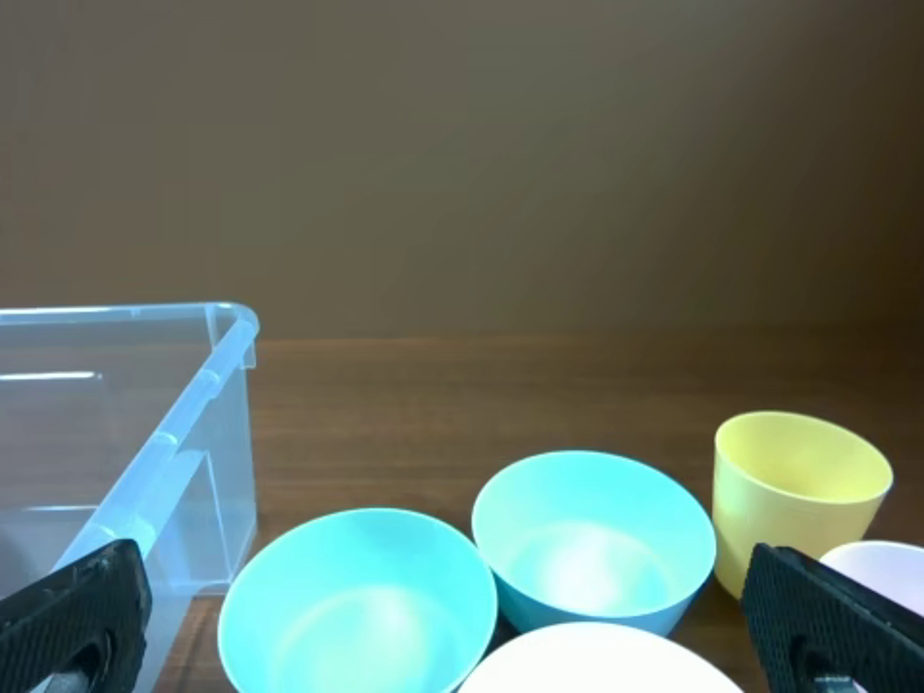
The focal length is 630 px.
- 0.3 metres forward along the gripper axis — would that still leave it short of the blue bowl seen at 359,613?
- No
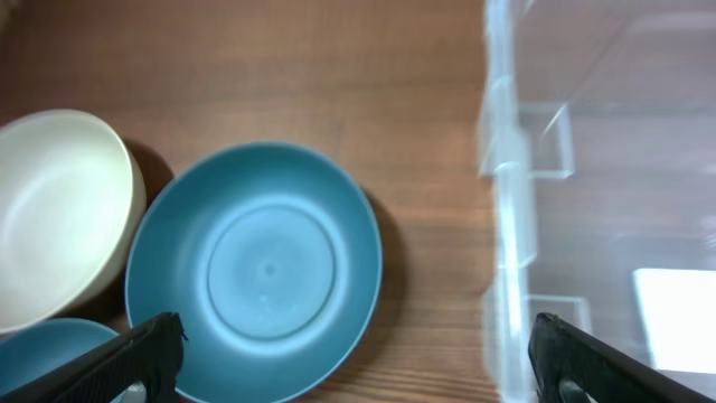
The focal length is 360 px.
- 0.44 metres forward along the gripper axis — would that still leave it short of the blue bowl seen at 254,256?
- No
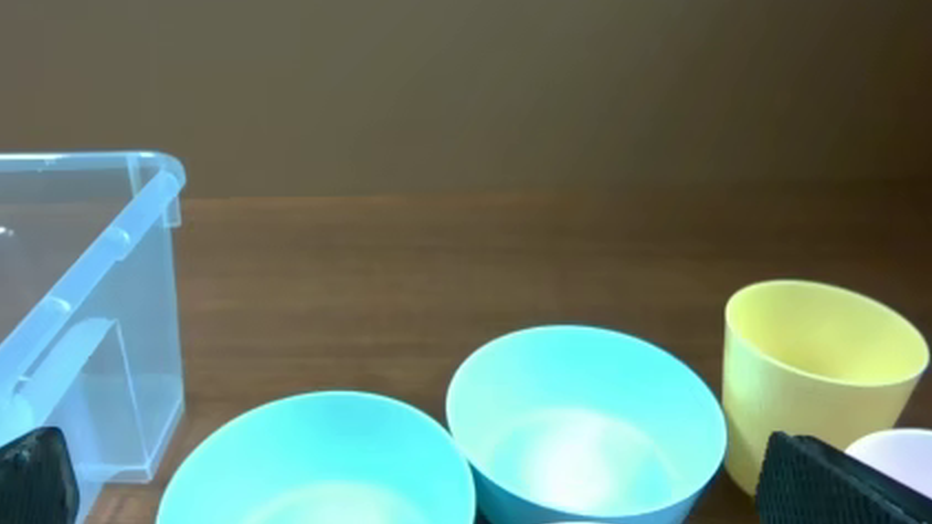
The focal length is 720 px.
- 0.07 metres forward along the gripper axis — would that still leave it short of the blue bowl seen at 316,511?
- Yes
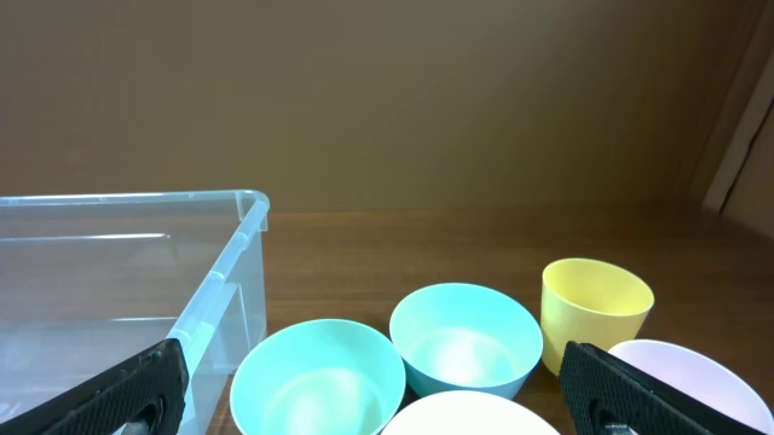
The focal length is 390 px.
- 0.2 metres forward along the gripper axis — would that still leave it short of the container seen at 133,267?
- Yes
